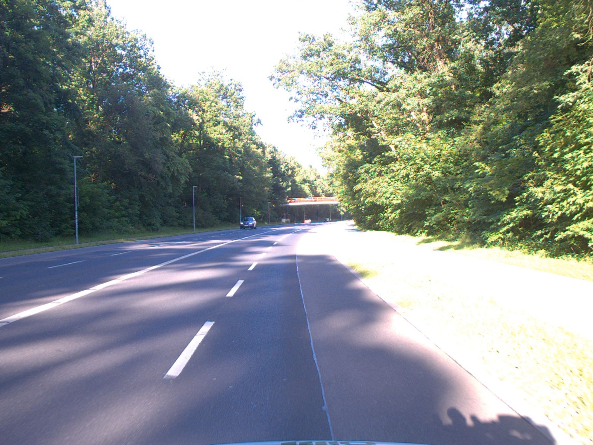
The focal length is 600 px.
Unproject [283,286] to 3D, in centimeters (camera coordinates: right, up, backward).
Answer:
(-31, -142, -1382)

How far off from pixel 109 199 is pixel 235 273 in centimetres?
3220

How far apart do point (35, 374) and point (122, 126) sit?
6115 cm

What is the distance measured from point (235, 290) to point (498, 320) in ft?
19.9

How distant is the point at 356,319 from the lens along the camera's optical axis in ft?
31.2

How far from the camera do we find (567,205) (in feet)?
55.6

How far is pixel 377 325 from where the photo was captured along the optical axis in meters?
8.95

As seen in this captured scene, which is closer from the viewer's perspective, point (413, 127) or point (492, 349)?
point (492, 349)

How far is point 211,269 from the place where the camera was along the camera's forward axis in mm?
18074

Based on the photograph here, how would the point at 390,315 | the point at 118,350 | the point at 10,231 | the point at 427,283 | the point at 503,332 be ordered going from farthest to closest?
the point at 10,231
the point at 427,283
the point at 390,315
the point at 503,332
the point at 118,350

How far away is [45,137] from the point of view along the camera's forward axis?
3526 centimetres

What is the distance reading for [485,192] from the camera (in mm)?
25976

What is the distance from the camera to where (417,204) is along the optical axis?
3801 centimetres

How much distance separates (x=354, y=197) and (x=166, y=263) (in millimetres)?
44252

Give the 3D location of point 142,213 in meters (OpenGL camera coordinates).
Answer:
(-15.71, 0.93, -61.01)

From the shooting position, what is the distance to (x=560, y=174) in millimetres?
18003

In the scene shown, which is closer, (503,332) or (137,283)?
(503,332)

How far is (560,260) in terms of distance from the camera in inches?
692

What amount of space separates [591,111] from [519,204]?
9127 millimetres

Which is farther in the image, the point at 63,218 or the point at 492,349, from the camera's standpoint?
the point at 63,218

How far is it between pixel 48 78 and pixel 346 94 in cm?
1963

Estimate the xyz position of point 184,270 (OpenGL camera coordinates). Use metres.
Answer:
(-3.35, -1.36, -17.89)

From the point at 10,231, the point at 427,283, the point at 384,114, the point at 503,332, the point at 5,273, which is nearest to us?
the point at 503,332
